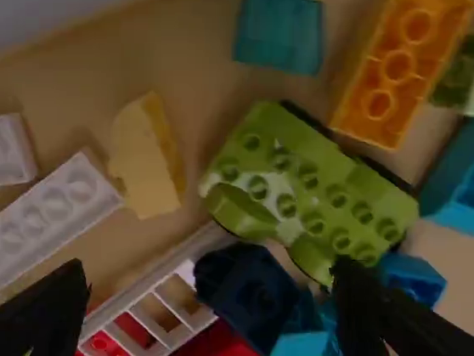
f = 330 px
lateral correction for the green block seen at (280, 182)	right: 3.0 cm
the green block seen at (280, 182) distance along gripper axis	5.2 cm
